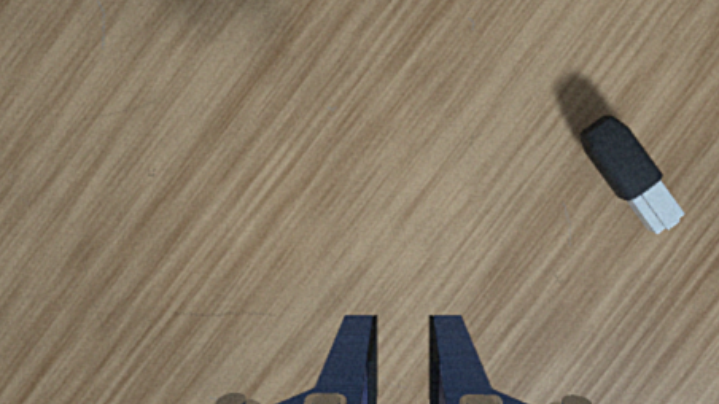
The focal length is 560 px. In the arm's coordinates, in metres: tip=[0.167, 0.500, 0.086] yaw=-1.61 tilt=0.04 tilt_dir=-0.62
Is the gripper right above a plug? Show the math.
Plug: at (630, 172)
Going straight down, the gripper lands at: (398, 274)
Offset right in the image ≈ 0.076 m
Offset up in the image ≈ 0.037 m
Image right, in the arm's axes = (cos(yaw), sin(yaw)) = (cos(-1.61), sin(-1.61)) = (-0.039, -0.999)
Image up, in the arm's axes = (-sin(yaw), cos(yaw)) = (0.999, -0.039)
Move = offset right * image right + offset up * image up = 0.076 * (-0.039, -0.999) + 0.037 * (0.999, -0.039) = (0.034, -0.077) m
Target = tip + move = (0.167, 0.500) + (0.034, -0.077) = (0.201, 0.423) m
Distance to move = sqrt(0.034^2 + (-0.077)^2) = 0.084 m
Lined up (within 0.02 m)? 0.084 >= 0.02, so no
